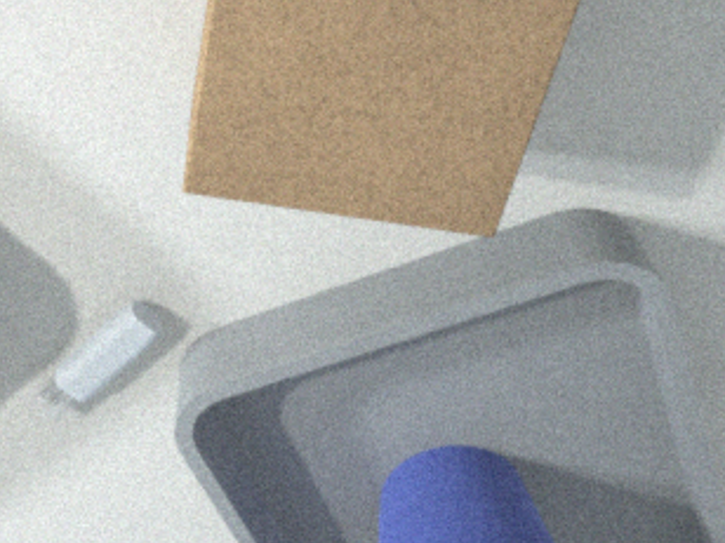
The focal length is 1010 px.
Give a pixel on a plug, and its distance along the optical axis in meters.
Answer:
(97, 360), 0.324 meters

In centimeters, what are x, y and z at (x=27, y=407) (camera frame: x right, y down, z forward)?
(-11.9, 4.9, 34.9)

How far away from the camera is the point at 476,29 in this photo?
0.228 metres

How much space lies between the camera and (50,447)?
0.360m

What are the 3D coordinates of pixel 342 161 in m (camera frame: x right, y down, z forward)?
(-0.005, -0.026, 0.243)

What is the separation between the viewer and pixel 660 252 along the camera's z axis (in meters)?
0.335

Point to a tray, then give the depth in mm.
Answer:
[490,391], 358 mm

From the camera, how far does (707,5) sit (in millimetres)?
289

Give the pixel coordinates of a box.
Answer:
(391, 22)

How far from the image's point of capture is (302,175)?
9.62 inches

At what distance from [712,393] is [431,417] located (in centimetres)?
9.7

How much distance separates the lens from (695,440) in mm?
341

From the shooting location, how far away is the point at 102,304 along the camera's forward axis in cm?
32.6

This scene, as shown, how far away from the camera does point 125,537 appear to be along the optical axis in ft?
1.280
